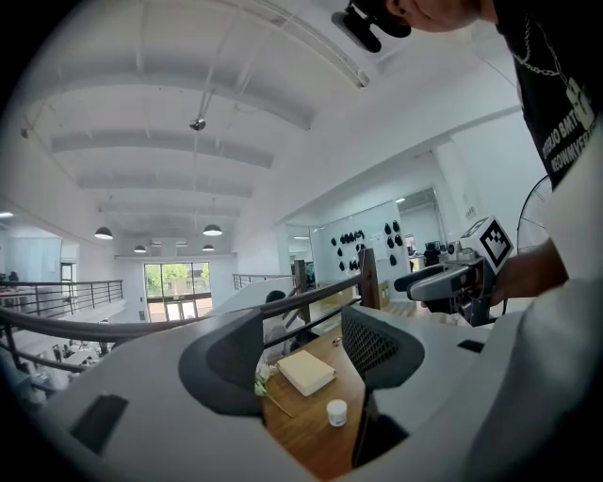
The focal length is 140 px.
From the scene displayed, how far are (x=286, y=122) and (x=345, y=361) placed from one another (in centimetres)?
301.9

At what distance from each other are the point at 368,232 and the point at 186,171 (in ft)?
15.976

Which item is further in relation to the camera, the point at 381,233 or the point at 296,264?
the point at 381,233

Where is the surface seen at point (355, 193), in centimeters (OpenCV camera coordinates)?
(143.4, -125.9, 360.2)

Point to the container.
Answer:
(336, 412)

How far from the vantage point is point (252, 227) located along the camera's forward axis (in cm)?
426.0

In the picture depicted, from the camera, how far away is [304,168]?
230.6 centimetres

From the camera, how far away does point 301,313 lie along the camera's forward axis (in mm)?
2448

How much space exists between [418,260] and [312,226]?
4.772 metres

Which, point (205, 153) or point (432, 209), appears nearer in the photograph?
point (205, 153)

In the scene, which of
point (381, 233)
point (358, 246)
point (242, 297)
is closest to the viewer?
point (242, 297)

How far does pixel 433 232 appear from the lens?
4660mm

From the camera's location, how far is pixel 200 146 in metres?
2.226

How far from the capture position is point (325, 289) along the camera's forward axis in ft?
3.384

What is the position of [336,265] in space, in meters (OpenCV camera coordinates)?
(1.042, 0.758, 4.205)

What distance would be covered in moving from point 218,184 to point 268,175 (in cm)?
161.2

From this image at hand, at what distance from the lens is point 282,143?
273.8 cm

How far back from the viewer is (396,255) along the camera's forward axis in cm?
290.2
